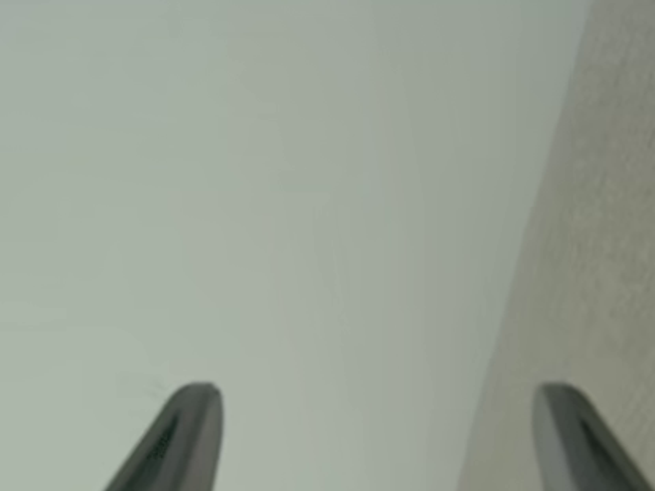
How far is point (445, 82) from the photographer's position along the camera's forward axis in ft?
1.962

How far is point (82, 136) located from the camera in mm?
621

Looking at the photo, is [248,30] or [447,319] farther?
[447,319]

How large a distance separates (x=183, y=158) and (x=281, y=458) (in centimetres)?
31.4

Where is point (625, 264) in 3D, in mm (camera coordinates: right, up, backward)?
(111, -7, -282)

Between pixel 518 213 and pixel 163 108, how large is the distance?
29.2 cm

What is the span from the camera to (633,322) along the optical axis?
26.9 cm

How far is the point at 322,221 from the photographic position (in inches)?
25.44

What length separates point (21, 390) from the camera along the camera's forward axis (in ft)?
2.369

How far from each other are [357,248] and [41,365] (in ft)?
1.020

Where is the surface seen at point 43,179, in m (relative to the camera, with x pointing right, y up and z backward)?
(-0.223, 0.051, -0.635)

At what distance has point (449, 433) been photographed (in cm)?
73.7

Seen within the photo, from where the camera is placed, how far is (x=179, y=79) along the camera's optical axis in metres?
0.602

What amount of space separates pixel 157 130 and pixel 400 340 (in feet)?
0.893

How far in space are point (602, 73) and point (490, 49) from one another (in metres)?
0.257

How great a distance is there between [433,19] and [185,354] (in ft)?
1.162

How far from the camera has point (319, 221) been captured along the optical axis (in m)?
0.646

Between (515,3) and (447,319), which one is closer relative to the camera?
(515,3)

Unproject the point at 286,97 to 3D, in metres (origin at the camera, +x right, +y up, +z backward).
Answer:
(-0.029, 0.110, -0.605)

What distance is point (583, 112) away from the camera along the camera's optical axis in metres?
0.359
